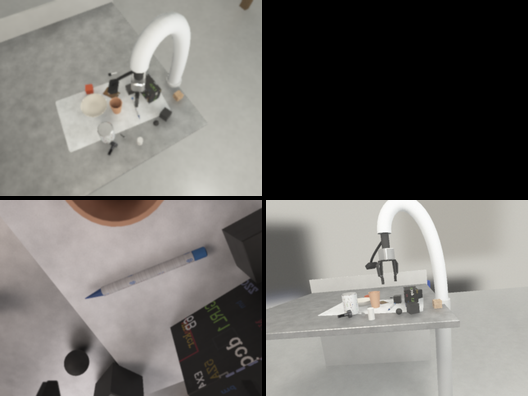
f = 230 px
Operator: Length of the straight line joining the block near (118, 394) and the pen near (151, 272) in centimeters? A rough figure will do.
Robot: 15 centimeters.
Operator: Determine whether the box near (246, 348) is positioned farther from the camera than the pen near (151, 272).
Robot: No.
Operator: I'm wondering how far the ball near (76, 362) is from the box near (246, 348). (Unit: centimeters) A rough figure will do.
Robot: 18 centimeters.
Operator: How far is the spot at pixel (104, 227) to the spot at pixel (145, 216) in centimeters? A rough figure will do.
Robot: 10 centimeters.
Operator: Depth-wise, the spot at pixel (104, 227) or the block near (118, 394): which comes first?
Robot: The spot at pixel (104, 227).
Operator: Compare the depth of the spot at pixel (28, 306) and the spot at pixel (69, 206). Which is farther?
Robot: The spot at pixel (28, 306).
